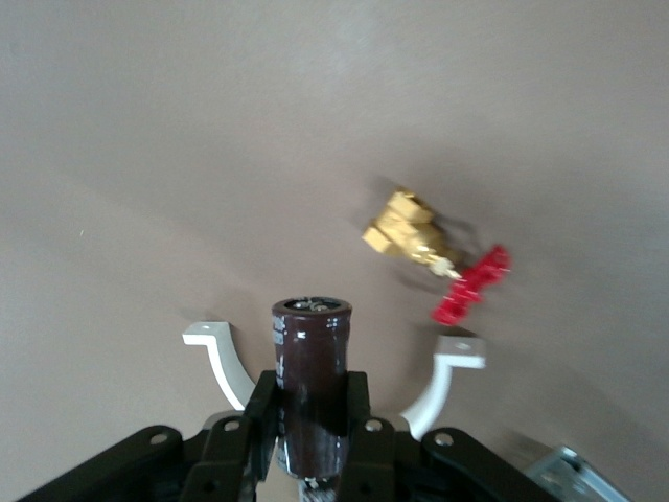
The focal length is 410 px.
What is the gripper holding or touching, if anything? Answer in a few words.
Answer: A dark brown cylindrical capacitor
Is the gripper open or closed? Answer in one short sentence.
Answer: The gripper is partly open, with its fingers closed around an object.
Between the spot at pixel (195, 324) and the dark brown cylindrical capacitor near (310, 366), which is nearer the lens?
Answer: It's the dark brown cylindrical capacitor near (310, 366).
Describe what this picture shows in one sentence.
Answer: A black gripper is seen from above over a plain grey-beige surface with a dark brown cylinder between its fingers, two white curved pieces on either side, gold and red objects farther away, and part of a clear or metallic item in the lower right corner.
